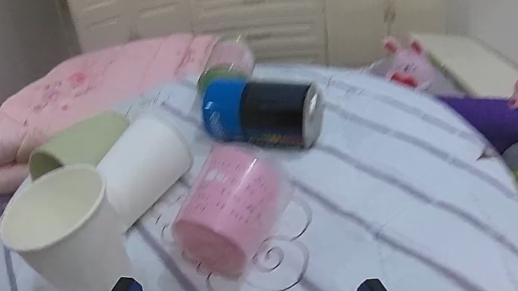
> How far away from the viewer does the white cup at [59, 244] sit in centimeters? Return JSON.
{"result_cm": 15.0}
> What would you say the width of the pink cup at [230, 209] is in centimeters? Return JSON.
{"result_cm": 5.7}
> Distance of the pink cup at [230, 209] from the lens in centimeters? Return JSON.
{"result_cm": 20.2}
